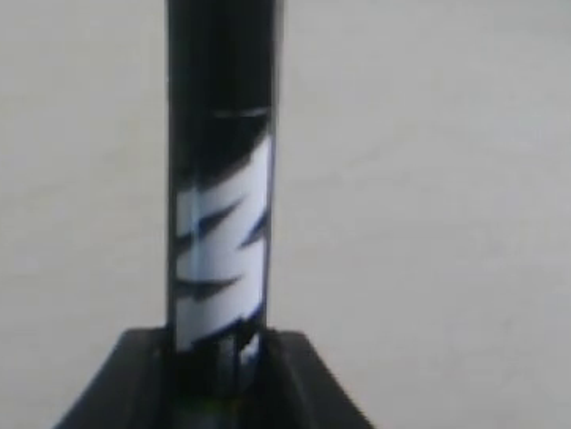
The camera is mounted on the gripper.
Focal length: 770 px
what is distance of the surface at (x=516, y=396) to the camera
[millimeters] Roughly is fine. 189mm
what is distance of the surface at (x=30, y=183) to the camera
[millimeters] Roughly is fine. 160mm
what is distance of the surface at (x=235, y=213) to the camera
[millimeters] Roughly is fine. 86mm
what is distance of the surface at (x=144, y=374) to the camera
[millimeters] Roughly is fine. 98mm
